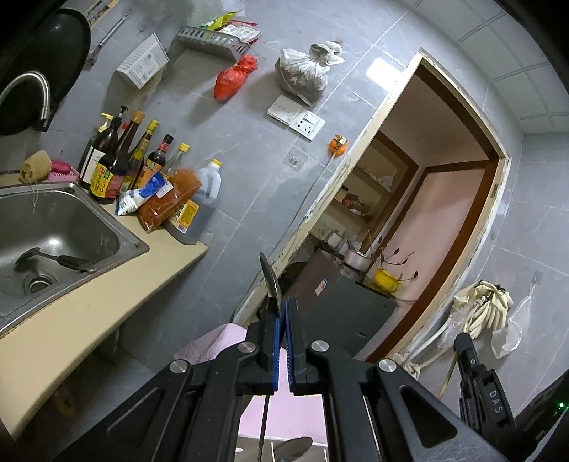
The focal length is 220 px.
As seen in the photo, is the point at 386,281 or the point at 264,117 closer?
the point at 264,117

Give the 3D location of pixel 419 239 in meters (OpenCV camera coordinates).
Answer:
(1.019, -0.061, 1.382)

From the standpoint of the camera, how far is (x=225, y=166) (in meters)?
0.639

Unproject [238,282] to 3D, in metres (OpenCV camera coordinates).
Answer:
(-0.144, 0.118, 0.728)

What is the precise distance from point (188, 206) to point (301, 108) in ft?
1.505

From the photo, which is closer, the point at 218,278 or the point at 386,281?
the point at 218,278

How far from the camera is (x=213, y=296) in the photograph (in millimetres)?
737

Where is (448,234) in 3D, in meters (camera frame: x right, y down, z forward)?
(1.076, -0.085, 1.107)

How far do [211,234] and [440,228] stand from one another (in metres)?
1.422

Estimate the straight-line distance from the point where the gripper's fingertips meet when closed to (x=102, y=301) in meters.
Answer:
0.296

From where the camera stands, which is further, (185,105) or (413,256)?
(413,256)

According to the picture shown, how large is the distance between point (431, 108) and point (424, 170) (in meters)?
0.732

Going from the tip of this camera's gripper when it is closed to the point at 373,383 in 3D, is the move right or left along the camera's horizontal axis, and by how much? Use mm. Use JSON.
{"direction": "right", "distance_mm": 33}

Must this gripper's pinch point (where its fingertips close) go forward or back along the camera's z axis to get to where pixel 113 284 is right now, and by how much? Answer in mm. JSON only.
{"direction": "forward", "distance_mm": 157}

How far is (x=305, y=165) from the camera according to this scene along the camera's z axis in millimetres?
646

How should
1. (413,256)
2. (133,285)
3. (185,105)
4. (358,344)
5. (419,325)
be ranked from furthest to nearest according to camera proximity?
(413,256), (358,344), (419,325), (185,105), (133,285)

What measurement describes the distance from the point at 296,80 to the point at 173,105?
427 mm

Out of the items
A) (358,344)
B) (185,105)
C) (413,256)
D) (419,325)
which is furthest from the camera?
(413,256)

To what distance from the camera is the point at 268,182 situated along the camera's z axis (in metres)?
0.655

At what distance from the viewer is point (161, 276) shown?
1.325 feet

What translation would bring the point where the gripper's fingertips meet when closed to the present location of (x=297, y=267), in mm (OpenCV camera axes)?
(129, 121, 1586)

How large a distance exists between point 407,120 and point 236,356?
7.235 feet

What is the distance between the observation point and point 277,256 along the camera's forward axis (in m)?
0.714

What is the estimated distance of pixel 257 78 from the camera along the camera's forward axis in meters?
0.568

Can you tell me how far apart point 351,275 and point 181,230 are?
1.012m

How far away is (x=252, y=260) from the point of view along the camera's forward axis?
2.338 ft

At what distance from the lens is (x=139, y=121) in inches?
16.35
